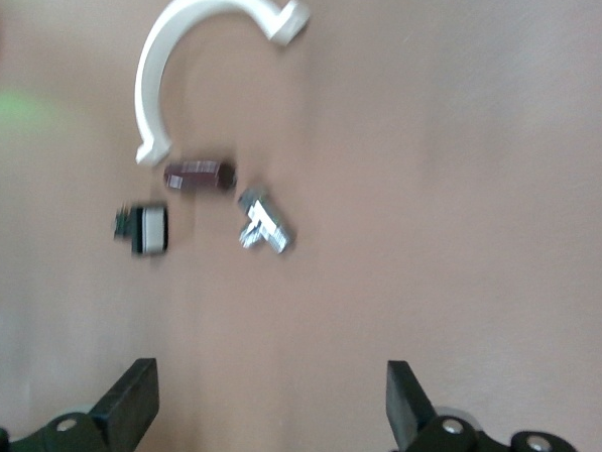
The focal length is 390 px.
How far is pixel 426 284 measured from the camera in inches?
11.71

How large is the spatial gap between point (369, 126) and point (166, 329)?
0.288 metres

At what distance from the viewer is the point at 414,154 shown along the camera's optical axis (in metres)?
0.294

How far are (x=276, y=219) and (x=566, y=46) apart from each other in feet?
0.770

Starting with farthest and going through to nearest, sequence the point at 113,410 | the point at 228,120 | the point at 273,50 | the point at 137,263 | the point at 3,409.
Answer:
the point at 3,409 > the point at 137,263 > the point at 228,120 > the point at 273,50 > the point at 113,410

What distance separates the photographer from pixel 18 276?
50.6 centimetres

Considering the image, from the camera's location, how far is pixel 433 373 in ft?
0.984

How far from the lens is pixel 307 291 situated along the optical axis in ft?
1.109

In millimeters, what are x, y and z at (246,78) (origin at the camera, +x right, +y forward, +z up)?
(-48, 347, 131)

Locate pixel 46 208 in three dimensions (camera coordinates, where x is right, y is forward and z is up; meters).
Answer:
(-0.311, 0.472, 0.022)

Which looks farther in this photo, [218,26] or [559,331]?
[218,26]

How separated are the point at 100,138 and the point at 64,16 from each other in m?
0.146

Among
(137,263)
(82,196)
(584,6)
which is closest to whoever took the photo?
(584,6)

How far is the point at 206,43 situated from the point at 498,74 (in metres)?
0.250

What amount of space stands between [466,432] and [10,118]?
59.6 centimetres

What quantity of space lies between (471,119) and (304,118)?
0.424 feet

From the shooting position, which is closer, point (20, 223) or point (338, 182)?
point (338, 182)

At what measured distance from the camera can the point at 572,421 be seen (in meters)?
0.264

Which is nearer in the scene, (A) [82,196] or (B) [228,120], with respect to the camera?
(B) [228,120]

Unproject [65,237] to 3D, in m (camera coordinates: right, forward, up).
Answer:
(-0.283, 0.463, -0.014)

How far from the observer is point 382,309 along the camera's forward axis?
12.29 inches

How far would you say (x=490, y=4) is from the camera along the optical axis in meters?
0.268

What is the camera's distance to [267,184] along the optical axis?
1.136ft
